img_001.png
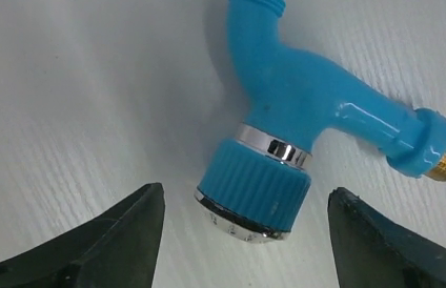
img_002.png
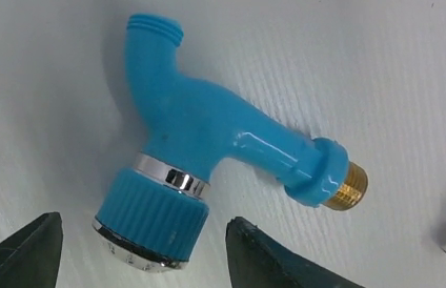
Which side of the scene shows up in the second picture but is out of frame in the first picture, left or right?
right
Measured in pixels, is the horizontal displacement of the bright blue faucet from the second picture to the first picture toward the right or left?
right
